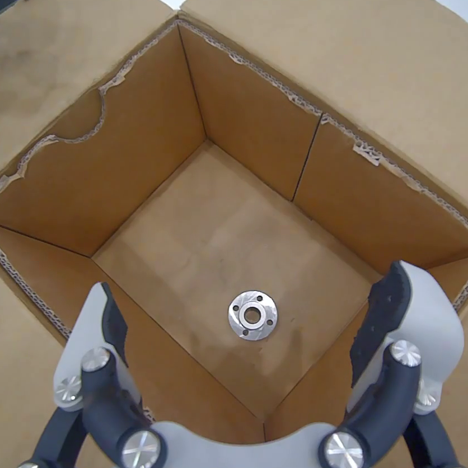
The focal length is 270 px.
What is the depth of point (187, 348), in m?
0.311
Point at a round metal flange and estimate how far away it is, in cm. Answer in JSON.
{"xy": [252, 312], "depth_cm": 31.4}
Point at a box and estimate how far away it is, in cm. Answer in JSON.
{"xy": [286, 142], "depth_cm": 23.4}
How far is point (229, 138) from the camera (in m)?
0.302
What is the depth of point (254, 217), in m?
0.334
